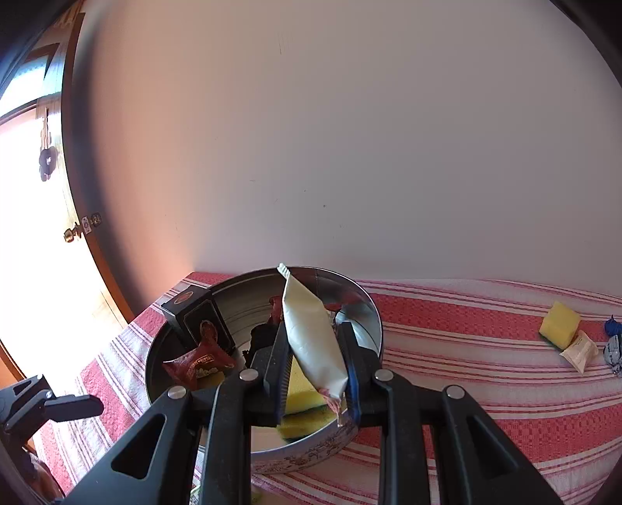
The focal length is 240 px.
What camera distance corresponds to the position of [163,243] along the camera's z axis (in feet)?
1.759

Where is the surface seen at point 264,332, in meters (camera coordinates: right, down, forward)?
(-0.055, 0.073, 0.259)

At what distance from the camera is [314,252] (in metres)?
0.388

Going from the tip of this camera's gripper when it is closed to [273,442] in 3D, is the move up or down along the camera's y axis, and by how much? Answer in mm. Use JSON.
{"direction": "down", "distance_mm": 126}

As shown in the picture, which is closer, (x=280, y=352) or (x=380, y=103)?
(x=280, y=352)

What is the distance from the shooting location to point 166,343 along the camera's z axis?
0.243 meters

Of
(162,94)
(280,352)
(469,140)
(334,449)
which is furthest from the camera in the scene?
(162,94)

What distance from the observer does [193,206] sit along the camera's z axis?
0.438 m

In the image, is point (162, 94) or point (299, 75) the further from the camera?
point (162, 94)

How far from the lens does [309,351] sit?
0.300 feet

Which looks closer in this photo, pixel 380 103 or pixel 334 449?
pixel 334 449

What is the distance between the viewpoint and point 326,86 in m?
0.251

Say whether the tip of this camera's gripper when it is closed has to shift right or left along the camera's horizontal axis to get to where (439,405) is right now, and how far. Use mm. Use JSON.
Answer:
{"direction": "right", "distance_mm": 42}

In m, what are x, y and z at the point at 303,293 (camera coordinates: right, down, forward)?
(-0.005, 0.013, 0.119)

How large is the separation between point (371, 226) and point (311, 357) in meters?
0.273

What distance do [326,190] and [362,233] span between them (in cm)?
8.0

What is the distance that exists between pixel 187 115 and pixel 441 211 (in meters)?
0.464

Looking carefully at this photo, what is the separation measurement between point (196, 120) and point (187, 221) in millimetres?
219

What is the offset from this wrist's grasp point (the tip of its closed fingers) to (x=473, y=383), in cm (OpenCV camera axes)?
(16.8, 8.6, 5.9)

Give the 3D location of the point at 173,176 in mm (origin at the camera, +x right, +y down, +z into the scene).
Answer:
(-298, -195, 420)

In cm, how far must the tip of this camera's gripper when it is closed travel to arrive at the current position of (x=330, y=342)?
3.4

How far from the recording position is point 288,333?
0.335 ft

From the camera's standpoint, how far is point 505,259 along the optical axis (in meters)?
0.271

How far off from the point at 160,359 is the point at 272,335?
0.140 metres

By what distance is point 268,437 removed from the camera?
0.597 feet

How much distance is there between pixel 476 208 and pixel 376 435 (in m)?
0.295

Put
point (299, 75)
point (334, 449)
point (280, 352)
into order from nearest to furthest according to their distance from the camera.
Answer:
point (280, 352) < point (334, 449) < point (299, 75)
